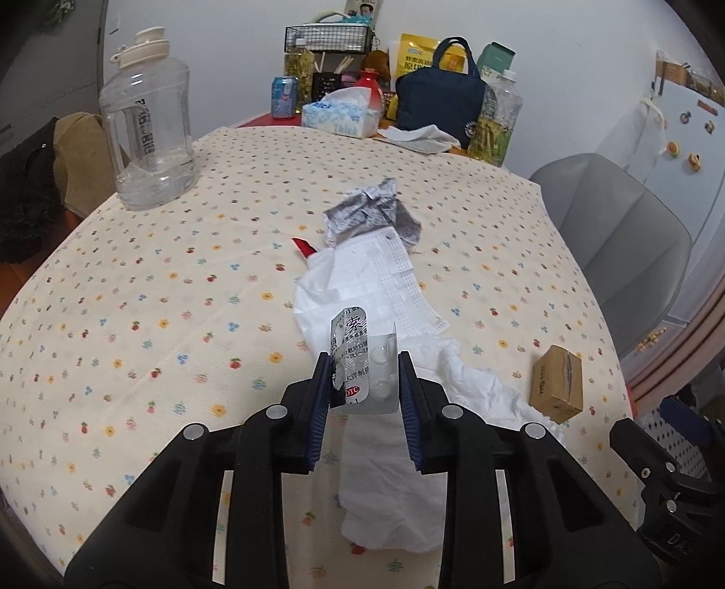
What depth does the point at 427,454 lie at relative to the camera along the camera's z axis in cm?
6.3

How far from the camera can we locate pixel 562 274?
272 millimetres

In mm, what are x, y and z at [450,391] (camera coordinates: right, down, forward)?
(49, 57, 144)

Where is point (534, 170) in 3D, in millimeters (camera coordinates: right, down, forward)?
(673, -469, 865)

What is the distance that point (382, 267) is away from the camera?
198mm

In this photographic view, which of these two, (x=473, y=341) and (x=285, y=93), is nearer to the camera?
(x=473, y=341)

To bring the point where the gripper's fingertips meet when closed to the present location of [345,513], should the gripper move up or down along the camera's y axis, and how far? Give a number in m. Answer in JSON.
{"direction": "down", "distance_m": 0.074}

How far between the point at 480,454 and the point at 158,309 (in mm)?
213

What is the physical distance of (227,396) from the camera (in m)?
0.137

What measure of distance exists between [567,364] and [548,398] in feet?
0.106

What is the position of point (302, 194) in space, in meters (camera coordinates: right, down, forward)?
(-0.068, -0.109, 0.299)

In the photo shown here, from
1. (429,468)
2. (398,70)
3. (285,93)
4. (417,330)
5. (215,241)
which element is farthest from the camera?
(398,70)

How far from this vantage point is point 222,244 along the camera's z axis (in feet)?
0.734

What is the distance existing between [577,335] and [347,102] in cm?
54.0

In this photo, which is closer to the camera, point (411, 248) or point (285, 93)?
point (411, 248)

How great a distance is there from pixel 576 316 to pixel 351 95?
1.734 feet

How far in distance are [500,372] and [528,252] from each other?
186 millimetres

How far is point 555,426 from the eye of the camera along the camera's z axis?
129 millimetres

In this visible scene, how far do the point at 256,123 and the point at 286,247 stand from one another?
1.744 ft

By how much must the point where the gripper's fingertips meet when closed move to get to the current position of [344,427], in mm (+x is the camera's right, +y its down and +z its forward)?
(-9, 39, 6)

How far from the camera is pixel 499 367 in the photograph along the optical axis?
0.175 meters

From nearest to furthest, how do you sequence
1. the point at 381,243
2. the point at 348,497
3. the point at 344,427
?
1. the point at 348,497
2. the point at 344,427
3. the point at 381,243

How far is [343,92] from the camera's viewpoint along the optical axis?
45.2 centimetres

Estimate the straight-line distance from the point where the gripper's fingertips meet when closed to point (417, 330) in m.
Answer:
0.066

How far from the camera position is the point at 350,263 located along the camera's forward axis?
195 mm

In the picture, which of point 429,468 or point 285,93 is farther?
point 285,93

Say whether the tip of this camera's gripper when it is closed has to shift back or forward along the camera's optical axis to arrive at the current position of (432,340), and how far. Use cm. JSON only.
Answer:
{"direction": "forward", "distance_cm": 3.9}
